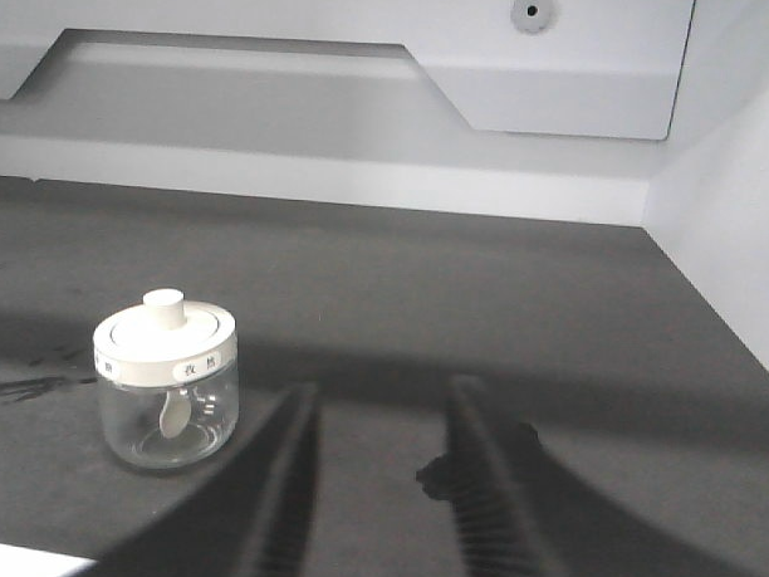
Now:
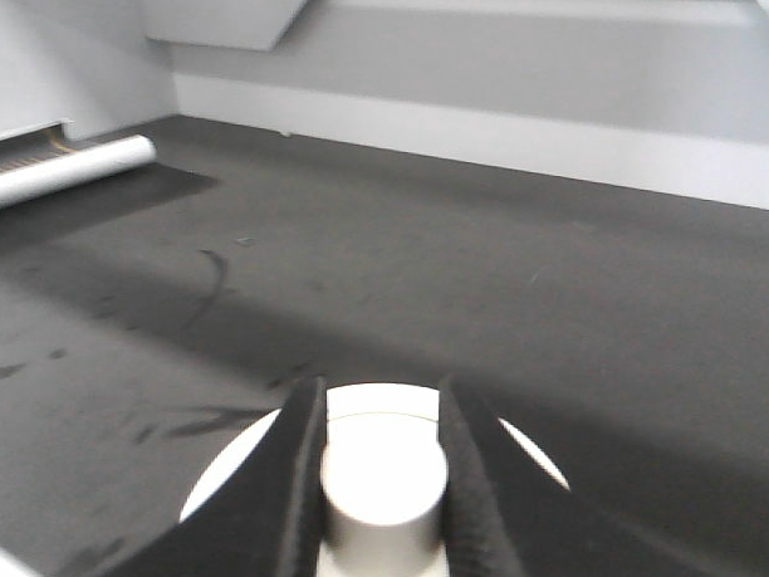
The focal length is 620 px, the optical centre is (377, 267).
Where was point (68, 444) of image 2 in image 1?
out of view
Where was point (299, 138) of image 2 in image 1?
[49, 182]
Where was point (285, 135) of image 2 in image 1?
[34, 180]
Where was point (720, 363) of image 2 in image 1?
[404, 303]
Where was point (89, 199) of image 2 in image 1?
out of view
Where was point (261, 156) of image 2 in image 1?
[9, 199]
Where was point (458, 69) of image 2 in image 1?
[199, 112]
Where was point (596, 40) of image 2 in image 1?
[309, 86]
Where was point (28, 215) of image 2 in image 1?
out of view
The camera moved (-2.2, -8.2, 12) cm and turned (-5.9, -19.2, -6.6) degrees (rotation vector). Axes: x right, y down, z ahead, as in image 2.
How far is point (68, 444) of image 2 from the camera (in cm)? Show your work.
Match in image 1: out of view, so can't triangulate
Depth by eye ≈ 37.8 cm
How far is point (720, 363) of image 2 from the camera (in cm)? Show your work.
Match in image 1: (404, 303)
Lens distortion: small
Without the rotation = (404, 303) rotated by (5.9, 19.2, 6.6) degrees = (622, 255)
Parallax in y = 255 − 363 = -108 px
Pixels from centre = 255 − 267 = -12 px
Depth = (focal length × move down − pixels from centre × move ahead) ÷ parallax = (620 × (-8.2) − (-12) × 12) ÷ (-108) = (-5084 − (-144)) ÷ (-108) = -4940 ÷ (-108) = 45.7 cm
